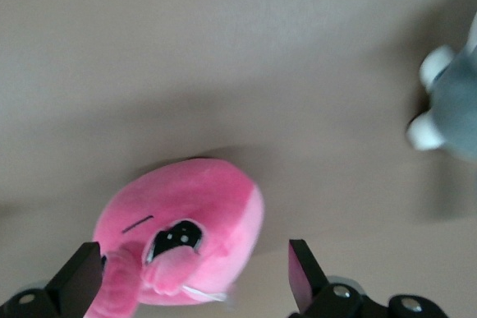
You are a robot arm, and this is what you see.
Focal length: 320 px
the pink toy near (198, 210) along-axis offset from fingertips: 11.2cm
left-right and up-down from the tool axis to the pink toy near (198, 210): 0.4cm left, then 2.4cm down
